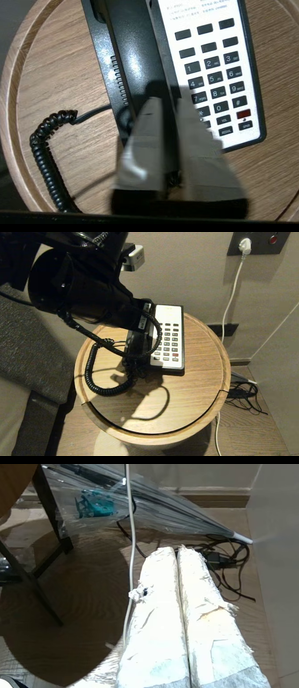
As for the surface at (247, 532) and the surface at (93, 677), the farther away is the surface at (247, 532).
As for the surface at (11, 685) and the surface at (137, 533), the farther away is the surface at (137, 533).
In this image, the depth of the wooden floor at pixel (78, 598) is roughly 0.76 m.
